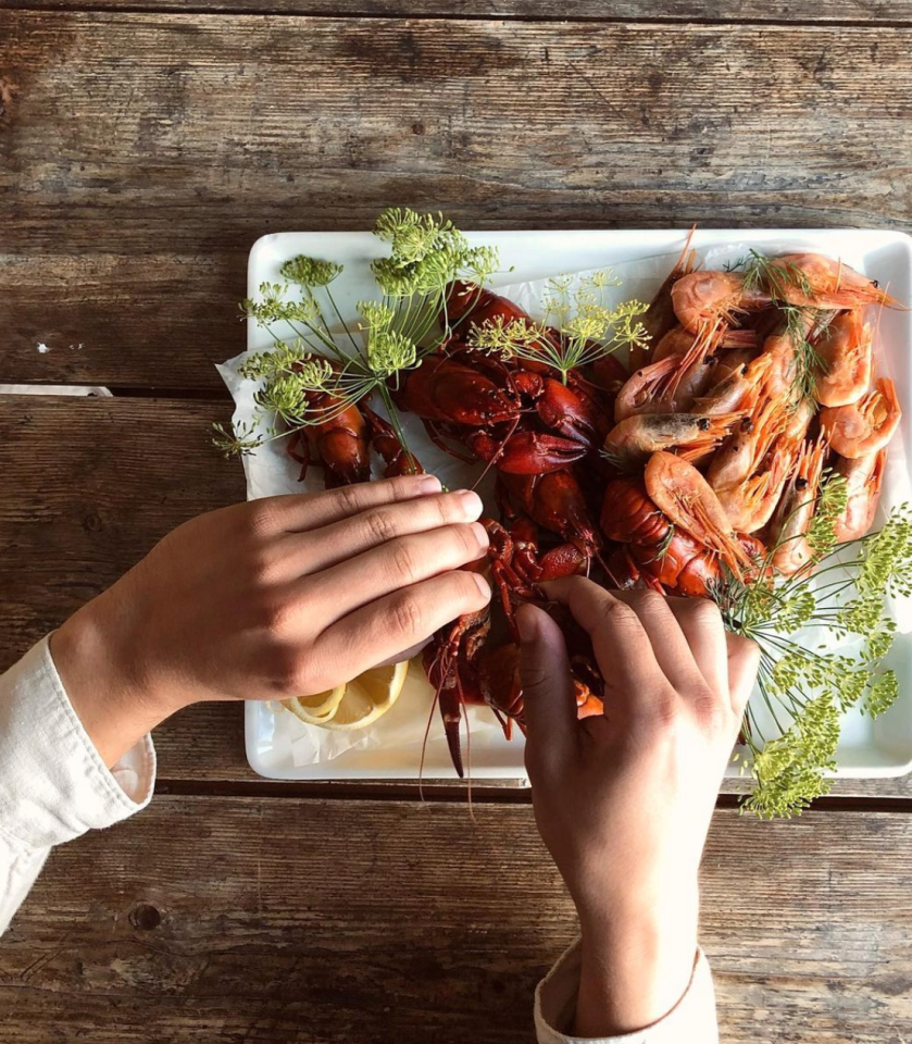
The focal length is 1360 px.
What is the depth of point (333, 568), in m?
0.53
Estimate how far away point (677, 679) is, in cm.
51.7
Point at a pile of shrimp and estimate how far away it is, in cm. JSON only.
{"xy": [747, 420], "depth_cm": 63.4}
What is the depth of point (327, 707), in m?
0.61
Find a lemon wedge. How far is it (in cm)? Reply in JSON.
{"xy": [352, 699], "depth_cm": 62.9}
